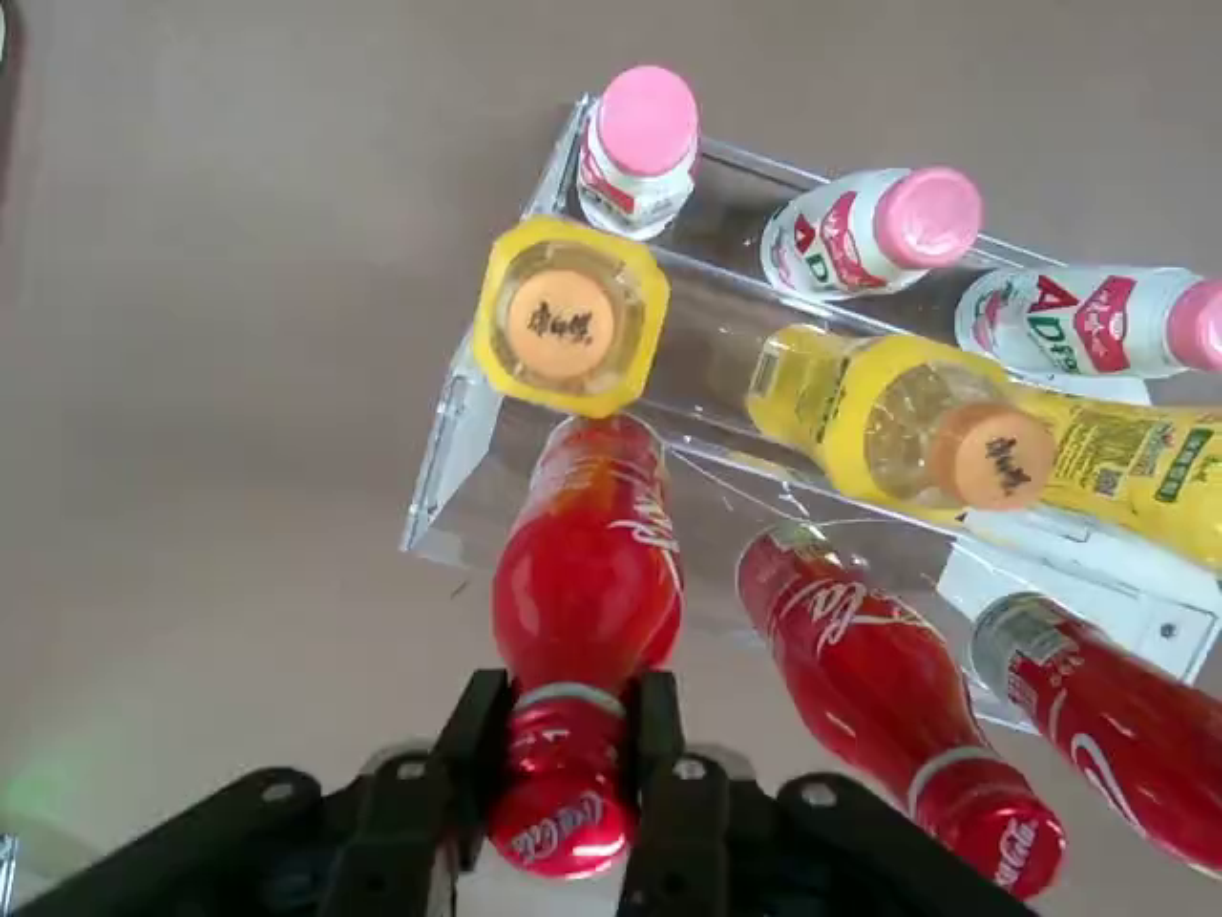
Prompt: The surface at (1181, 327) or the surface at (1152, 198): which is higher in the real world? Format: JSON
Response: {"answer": "surface at (1181, 327)"}

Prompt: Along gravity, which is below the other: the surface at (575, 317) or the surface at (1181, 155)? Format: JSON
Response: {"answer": "surface at (1181, 155)"}

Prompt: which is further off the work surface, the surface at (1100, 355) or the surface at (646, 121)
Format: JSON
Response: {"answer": "surface at (646, 121)"}

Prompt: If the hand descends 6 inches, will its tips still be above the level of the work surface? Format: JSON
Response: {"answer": true}

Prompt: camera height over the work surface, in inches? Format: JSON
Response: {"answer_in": 20.1}

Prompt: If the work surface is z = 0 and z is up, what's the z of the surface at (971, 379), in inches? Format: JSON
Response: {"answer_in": 10.8}

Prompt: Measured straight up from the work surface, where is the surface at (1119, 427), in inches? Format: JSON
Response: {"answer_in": 10.4}

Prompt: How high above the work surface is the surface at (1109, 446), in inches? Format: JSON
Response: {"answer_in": 10.5}

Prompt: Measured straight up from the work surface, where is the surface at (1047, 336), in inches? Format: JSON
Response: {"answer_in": 4.0}

